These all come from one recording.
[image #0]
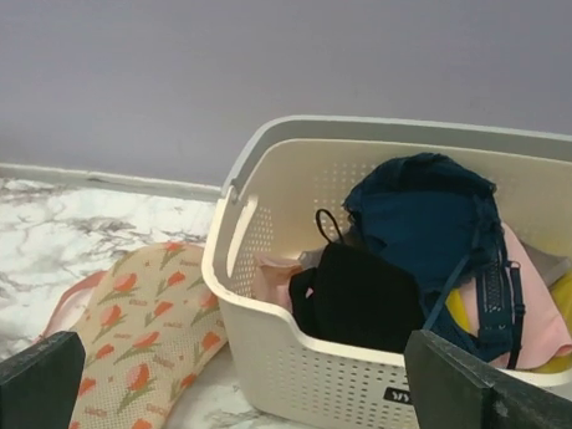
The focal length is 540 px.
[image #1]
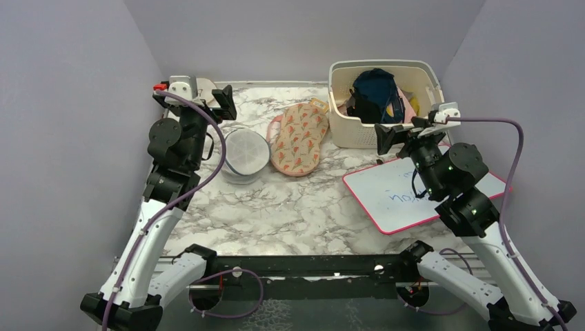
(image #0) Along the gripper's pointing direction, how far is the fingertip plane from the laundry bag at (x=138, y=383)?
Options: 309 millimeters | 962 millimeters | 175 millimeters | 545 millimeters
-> 175 millimeters
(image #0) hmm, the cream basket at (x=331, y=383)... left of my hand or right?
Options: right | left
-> right
